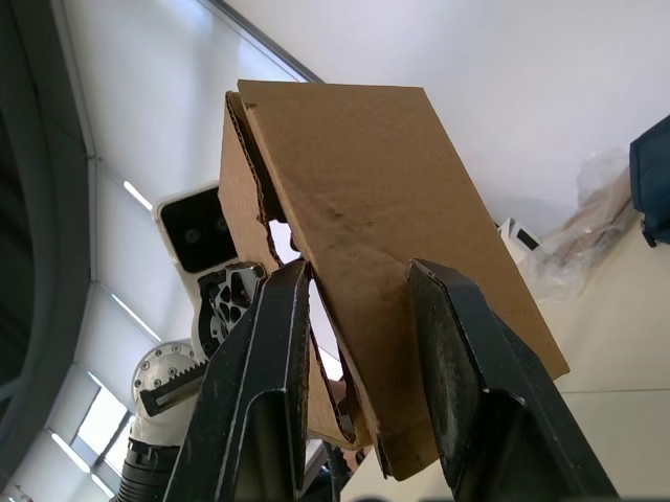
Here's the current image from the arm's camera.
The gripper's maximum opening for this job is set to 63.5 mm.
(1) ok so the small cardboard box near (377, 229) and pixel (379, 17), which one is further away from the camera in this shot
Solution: Pixel (379, 17)
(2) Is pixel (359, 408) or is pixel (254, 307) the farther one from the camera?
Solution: Pixel (359, 408)
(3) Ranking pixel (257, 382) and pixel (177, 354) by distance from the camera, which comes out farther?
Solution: Pixel (177, 354)
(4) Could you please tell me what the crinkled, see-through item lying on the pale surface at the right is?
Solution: It looks like a clear plastic bag or wrapping.
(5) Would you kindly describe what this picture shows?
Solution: A black two-fingered gripper holds a piece of brown folded cardboard in a bright room, with part of another robot arm and a pale tabletop visible behind it.
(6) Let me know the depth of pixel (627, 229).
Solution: Roughly 524 mm
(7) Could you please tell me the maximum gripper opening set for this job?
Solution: 63.5 mm
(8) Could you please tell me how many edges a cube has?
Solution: A cube has twelve edges.
